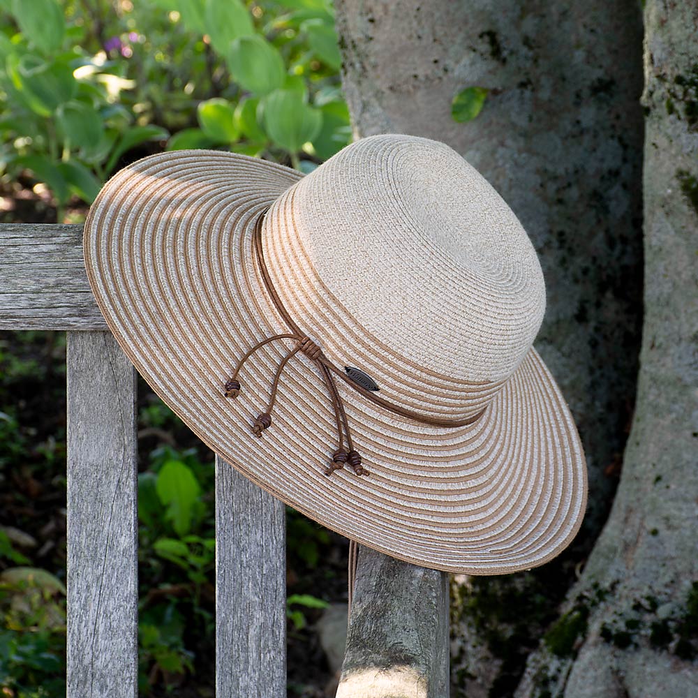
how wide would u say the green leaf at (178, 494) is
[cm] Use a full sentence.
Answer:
The span of the green leaf at (178, 494) from edge to edge is 4.5 centimeters.
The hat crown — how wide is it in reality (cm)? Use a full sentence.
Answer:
From the image, the width of the hat crown is estimated at 17.6 centimeters.
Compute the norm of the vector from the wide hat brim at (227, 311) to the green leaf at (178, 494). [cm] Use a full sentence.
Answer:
Going straight from the wide hat brim at (227, 311) to the green leaf at (178, 494) covers 61.1 centimeters.
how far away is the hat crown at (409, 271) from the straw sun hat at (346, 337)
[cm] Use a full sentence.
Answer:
The hat crown at (409, 271) lies at a distance from the straw sun hat at (346, 337) of about 5.5 centimeters.
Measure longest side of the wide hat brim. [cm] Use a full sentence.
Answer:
The longest measurement of the wide hat brim is around 36.0 centimeters.
